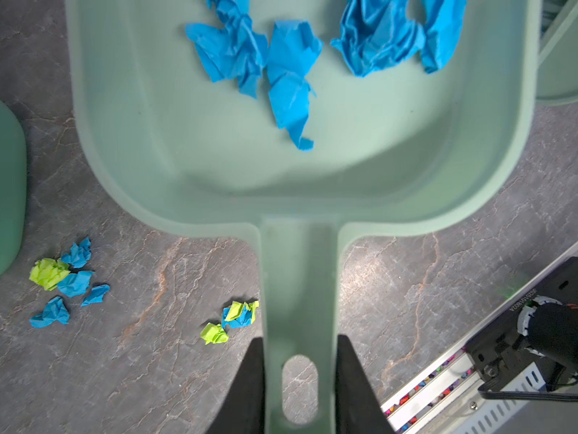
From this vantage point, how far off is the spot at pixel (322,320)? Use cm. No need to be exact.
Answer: 8 centimeters
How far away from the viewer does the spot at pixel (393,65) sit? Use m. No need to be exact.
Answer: 0.09 meters
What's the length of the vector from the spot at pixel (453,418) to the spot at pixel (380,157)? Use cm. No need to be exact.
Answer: 39 centimeters
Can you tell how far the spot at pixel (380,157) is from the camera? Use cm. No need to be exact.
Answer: 10 centimeters
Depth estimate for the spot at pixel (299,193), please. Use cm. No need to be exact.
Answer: 11 centimeters
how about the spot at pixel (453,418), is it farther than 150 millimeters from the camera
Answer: yes
